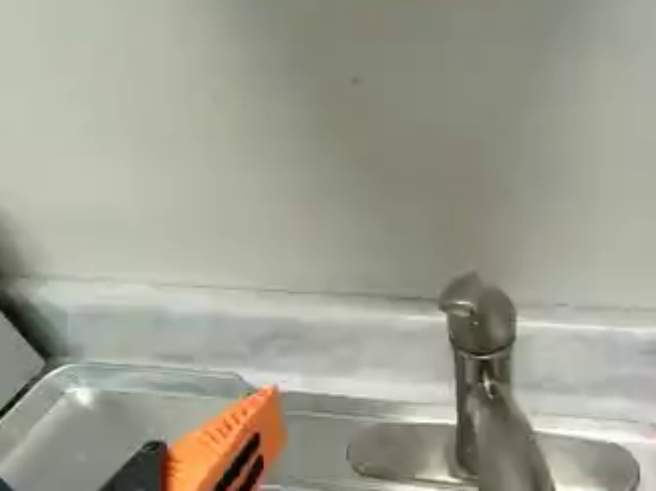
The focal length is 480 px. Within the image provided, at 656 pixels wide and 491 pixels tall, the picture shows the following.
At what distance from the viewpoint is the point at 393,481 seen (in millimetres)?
410

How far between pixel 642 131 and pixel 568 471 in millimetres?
283

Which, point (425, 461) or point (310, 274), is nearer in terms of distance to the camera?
point (425, 461)

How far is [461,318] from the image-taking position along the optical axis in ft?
0.997

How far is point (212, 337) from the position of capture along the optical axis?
55.3 centimetres

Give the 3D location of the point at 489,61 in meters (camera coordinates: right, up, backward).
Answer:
(0.107, 0.124, -0.317)

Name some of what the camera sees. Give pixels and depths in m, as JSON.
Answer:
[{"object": "metal tray", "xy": [107, 403], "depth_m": 0.584}]

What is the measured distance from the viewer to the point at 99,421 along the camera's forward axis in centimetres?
56.7

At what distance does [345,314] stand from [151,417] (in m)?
0.230

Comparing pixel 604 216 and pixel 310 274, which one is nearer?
pixel 604 216

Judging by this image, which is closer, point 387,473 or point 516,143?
point 516,143

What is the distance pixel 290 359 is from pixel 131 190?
0.213 m

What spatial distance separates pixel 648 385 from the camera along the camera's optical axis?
38.4 cm

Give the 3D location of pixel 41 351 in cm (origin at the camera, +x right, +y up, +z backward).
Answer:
(-31.8, -12.6, -65.9)

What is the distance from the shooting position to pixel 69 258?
59.5 cm

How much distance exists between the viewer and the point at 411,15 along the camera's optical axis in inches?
12.68

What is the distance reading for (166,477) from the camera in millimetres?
136

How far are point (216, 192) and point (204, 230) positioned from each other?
0.049 metres
